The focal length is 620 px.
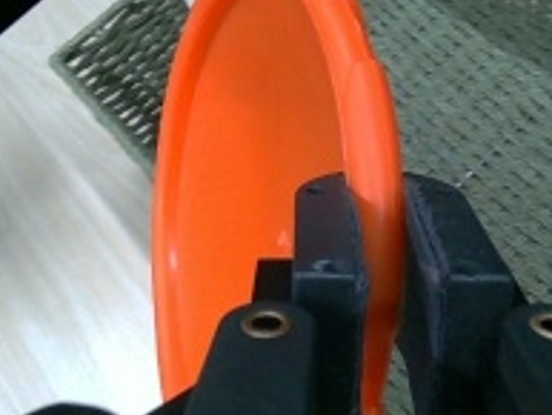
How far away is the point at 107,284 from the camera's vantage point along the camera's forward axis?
0.435 metres

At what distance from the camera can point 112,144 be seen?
0.486 meters

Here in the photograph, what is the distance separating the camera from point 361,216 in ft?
0.293

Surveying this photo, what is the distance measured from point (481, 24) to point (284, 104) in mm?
286

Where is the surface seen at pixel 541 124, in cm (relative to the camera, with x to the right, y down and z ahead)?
(16.5, -5.1, 37.4)

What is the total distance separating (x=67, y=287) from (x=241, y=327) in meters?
0.405

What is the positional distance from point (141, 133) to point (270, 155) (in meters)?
0.262

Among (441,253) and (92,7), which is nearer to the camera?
(441,253)

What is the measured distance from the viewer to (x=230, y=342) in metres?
0.067

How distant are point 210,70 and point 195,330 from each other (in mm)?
93

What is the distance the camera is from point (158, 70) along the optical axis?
1.366 feet

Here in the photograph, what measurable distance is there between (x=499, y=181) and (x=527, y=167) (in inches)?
0.77

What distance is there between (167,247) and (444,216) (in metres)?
0.168

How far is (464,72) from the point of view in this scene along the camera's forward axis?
40.6 centimetres

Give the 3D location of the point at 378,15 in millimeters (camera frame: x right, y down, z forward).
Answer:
(76, -141, 447)

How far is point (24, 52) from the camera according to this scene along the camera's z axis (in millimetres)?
567

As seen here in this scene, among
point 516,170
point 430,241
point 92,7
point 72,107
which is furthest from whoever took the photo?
point 92,7

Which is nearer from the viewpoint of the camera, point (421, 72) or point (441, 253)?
point (441, 253)

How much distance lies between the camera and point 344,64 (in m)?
0.094

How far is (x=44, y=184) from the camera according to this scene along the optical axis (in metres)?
0.493

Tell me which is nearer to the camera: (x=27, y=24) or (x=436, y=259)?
(x=436, y=259)

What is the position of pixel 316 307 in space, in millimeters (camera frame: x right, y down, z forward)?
(5, 12, 74)

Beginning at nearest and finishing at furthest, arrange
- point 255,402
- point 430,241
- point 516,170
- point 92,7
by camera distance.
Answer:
point 255,402 → point 430,241 → point 516,170 → point 92,7
